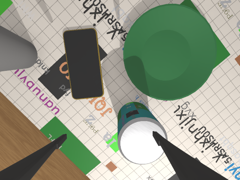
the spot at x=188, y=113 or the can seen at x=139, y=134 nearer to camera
The can seen at x=139, y=134.
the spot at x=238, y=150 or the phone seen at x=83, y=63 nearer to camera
The phone seen at x=83, y=63.
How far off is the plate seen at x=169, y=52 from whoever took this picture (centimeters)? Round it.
Approx. 27 centimeters.
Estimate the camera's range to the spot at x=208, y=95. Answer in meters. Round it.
Approx. 0.29 meters.
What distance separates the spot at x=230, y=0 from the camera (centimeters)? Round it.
Approx. 27 centimeters.
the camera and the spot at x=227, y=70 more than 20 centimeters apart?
Yes.
